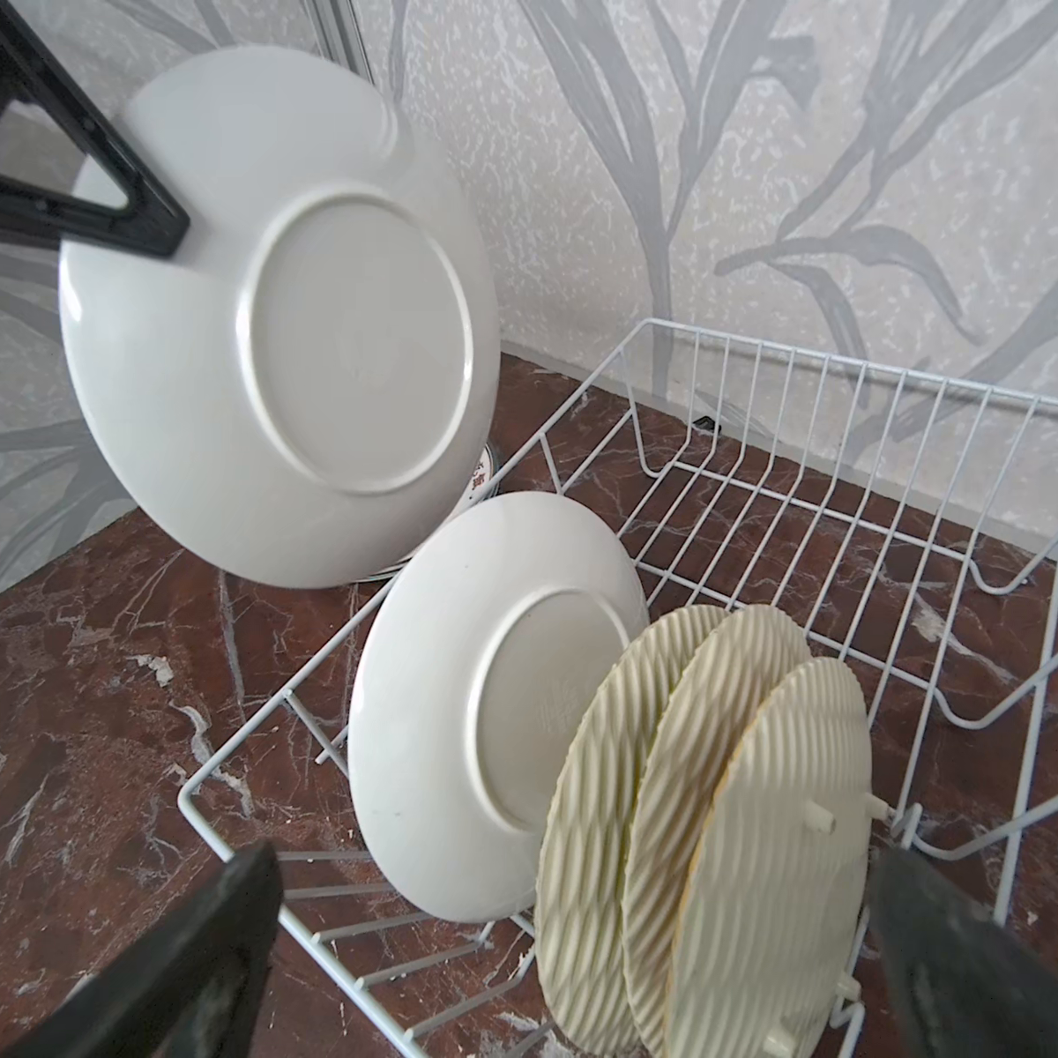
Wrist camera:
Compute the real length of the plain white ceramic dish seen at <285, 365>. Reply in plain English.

Physically, the plain white ceramic dish seen at <285, 365> is about 17.4 cm in length.

